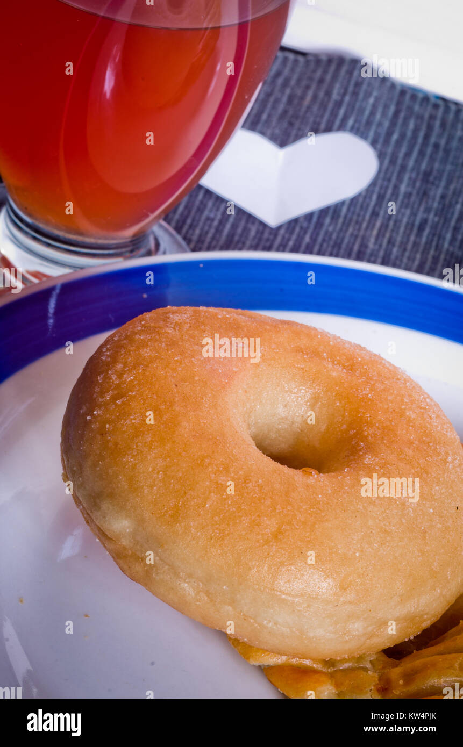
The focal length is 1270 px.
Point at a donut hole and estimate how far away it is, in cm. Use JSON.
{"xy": [306, 422], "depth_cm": 25.9}
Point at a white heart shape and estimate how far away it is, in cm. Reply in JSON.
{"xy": [290, 174], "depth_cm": 34.6}
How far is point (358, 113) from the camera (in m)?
0.385
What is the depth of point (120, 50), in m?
0.254
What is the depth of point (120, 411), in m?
0.243
